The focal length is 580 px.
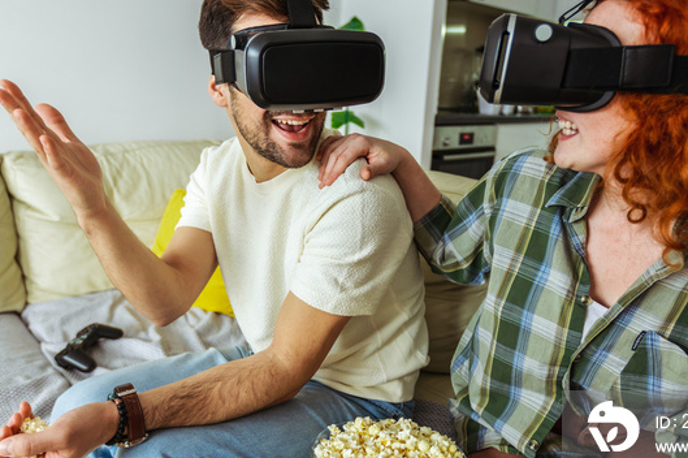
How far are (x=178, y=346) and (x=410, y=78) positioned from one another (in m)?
1.92

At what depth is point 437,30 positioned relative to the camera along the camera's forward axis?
9.63ft

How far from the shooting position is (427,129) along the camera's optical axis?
3053 mm

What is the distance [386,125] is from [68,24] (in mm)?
1606

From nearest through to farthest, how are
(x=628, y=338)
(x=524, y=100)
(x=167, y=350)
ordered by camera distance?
(x=524, y=100), (x=628, y=338), (x=167, y=350)

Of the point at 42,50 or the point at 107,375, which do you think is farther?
the point at 42,50

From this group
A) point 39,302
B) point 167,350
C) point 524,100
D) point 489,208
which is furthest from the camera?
point 39,302

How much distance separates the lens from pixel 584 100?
731 millimetres

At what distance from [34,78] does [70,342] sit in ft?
3.91

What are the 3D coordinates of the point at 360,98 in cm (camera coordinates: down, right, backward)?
(-18, 2, -79)

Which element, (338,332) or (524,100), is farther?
(338,332)

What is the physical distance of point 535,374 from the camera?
945mm

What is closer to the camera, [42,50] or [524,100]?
[524,100]

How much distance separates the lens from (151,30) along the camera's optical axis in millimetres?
2530

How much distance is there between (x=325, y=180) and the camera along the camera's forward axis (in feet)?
3.32

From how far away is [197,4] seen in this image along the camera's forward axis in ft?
8.65

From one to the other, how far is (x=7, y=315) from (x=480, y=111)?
3041 mm

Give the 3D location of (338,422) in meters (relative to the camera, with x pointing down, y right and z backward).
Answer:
(0.34, -0.01, -1.01)

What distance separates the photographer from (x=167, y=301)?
1.10 meters

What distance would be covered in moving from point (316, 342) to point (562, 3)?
3.96 m

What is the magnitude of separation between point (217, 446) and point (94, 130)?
1928 millimetres

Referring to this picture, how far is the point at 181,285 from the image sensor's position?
1126 mm

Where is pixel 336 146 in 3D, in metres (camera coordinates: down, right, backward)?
(-0.15, -0.01, -1.05)
